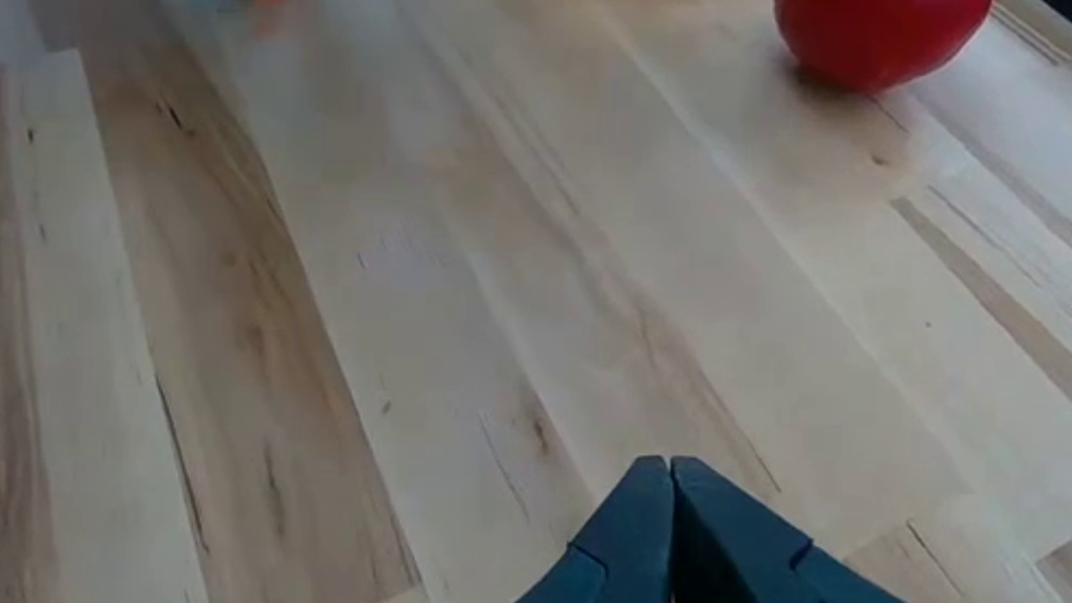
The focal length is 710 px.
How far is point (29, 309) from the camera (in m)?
0.190
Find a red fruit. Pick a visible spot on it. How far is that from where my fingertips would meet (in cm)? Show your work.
Where the fingertips would meet: pixel (680, 487), depth ≈ 10.9 cm
Red fruit: pixel (875, 27), depth ≈ 22.4 cm
Ahead = object depth - fingertip depth = 22.4 - 10.9 = 11.5 cm
Right of the fingertips ≈ 7.4 cm
Down from the fingertips ≈ -12.7 cm
Straight-line distance = √(ahead² + right² + down²) = √(11.5² + 7.4² + (-12.7)²) = 18.7 cm
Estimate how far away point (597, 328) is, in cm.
20.0
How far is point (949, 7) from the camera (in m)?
0.218
